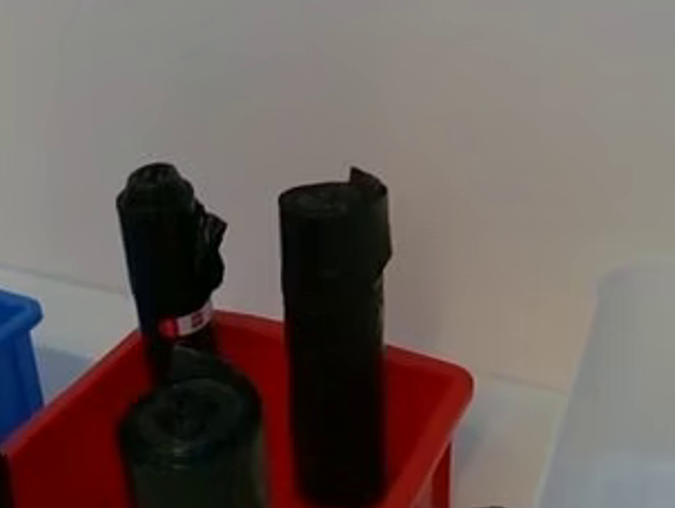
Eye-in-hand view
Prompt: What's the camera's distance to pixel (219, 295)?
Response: roughly 23.4 in

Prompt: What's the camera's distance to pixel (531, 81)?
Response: roughly 17.6 in

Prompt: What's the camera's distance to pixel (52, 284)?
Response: roughly 25.7 in

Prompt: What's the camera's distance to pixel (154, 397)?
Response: roughly 10.0 in

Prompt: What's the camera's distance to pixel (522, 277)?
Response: roughly 19.6 in

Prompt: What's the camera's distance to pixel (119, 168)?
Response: roughly 22.8 in

